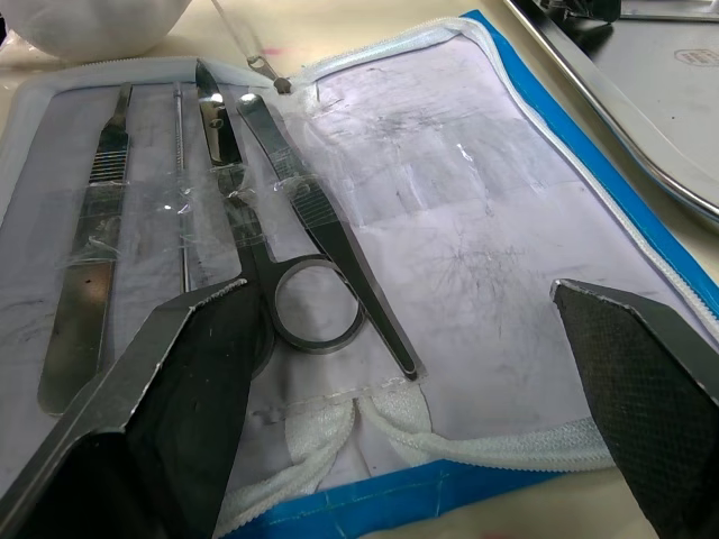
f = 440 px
distance camera to the scalpel handle near (84, 258) ... 11.5 cm
the thin probe near (182, 191) observed depth ... 13.1 cm
estimated depth of the point at (584, 189) ... 12.5 cm
